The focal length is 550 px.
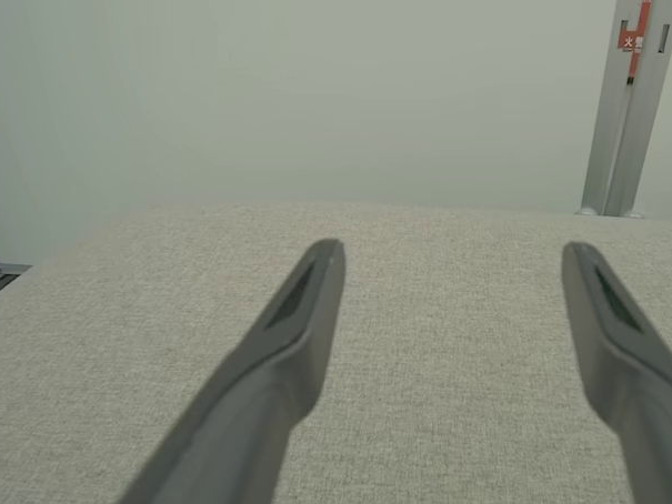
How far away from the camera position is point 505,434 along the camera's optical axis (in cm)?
25.0

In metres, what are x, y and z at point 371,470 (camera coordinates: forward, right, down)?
(0.244, 0.016, 0.096)

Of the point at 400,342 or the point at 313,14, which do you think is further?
the point at 313,14

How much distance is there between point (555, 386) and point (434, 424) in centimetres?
6.8

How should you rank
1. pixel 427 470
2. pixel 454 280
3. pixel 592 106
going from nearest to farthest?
pixel 427 470, pixel 454 280, pixel 592 106

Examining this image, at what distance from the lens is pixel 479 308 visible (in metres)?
0.331

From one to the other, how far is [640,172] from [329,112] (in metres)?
0.443

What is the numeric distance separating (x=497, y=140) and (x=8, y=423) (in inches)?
24.24

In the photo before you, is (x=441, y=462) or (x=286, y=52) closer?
(x=441, y=462)

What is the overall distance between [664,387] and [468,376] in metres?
0.220

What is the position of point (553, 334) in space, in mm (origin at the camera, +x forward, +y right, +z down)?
(303, 126, 49)

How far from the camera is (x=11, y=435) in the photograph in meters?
0.289

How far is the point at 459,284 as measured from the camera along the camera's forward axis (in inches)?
13.96

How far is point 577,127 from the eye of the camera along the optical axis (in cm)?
68.5

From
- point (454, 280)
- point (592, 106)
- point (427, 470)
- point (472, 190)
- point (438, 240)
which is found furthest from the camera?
point (472, 190)

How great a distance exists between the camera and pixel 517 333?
30.7 cm

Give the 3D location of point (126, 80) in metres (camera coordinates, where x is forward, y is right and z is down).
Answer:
(0.789, -0.284, -0.237)

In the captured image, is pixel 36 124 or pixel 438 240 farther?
pixel 36 124

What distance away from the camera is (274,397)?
0.079m

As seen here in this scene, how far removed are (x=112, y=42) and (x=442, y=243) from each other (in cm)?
58.4

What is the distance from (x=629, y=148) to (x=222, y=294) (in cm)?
59.3

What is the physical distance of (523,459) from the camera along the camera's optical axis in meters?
0.238

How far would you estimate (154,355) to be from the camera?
0.327m
